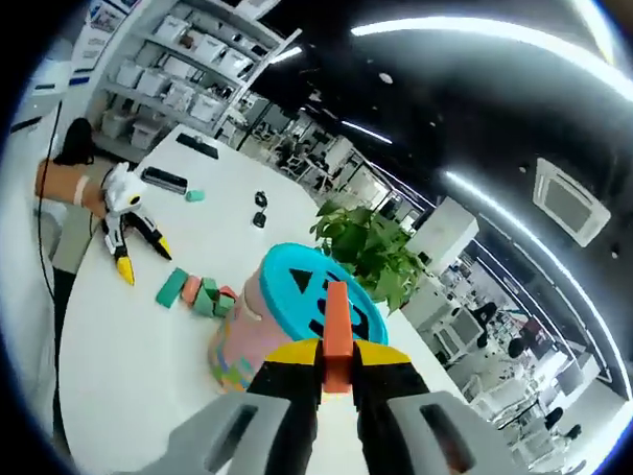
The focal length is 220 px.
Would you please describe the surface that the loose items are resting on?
They are resting on a white tabletop in a large, brightly lit room.

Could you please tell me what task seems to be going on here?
The robot seems to be putting coloured blocks into a container with a blue lid that has shaped holes.

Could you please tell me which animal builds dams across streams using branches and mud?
The beaver

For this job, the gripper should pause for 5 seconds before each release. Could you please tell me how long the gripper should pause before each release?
5 seconds

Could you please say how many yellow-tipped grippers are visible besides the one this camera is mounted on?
One other gripper

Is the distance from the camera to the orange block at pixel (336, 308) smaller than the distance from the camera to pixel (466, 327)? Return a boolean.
True

